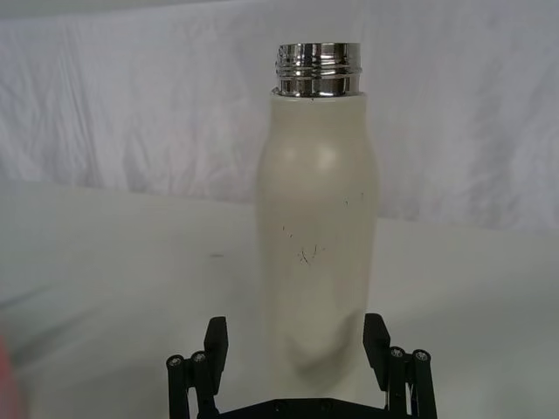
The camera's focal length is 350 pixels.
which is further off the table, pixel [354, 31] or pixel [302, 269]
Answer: Pixel [354, 31]
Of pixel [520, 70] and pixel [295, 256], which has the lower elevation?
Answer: Pixel [295, 256]
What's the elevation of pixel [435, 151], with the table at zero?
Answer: 3.5 inches
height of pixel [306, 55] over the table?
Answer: 8.7 inches
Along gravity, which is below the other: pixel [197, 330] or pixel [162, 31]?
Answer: Pixel [197, 330]
